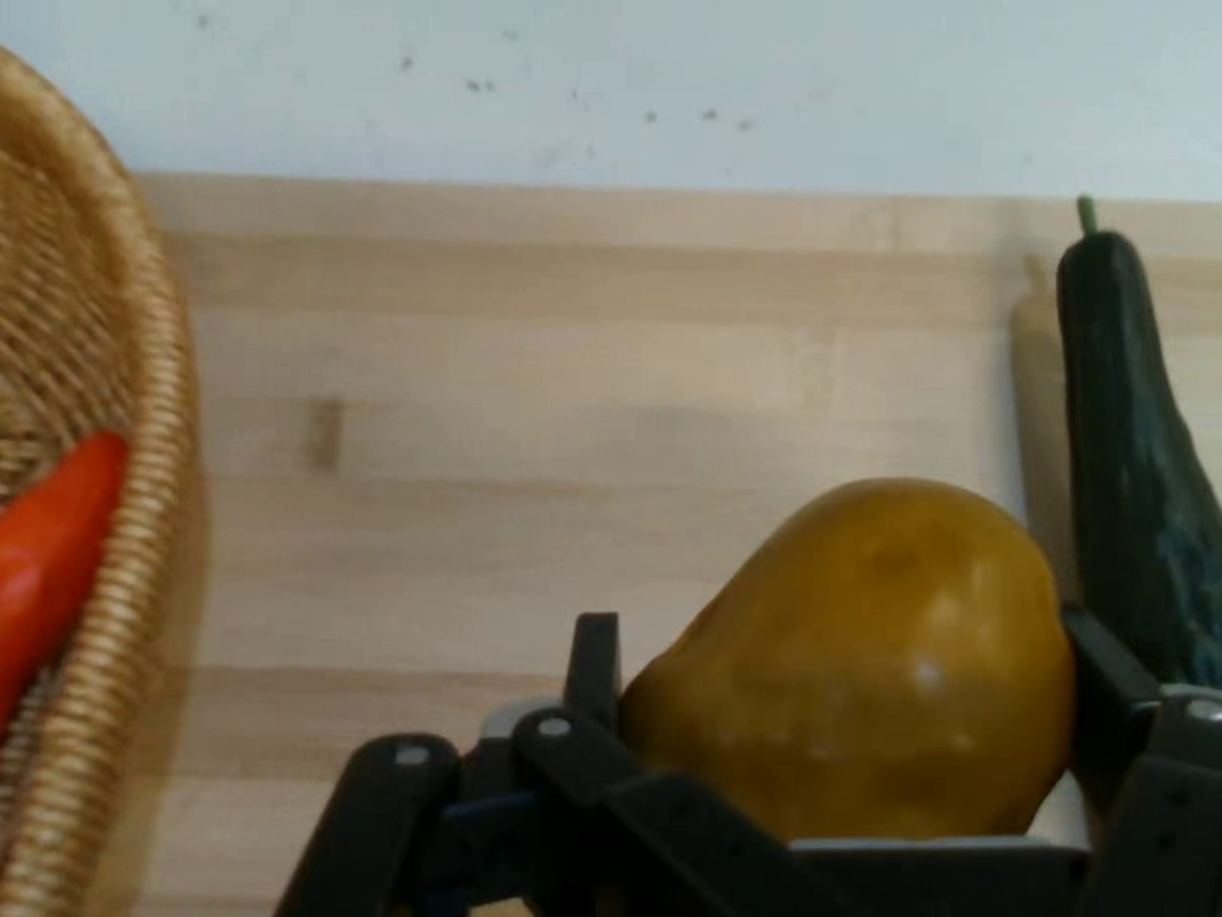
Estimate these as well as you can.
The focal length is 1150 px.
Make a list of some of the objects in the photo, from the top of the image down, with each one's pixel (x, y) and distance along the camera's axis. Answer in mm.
wicker basket: [94, 325], 275 mm
green cucumber: [1148, 512], 243 mm
red pepper: [52, 537], 234 mm

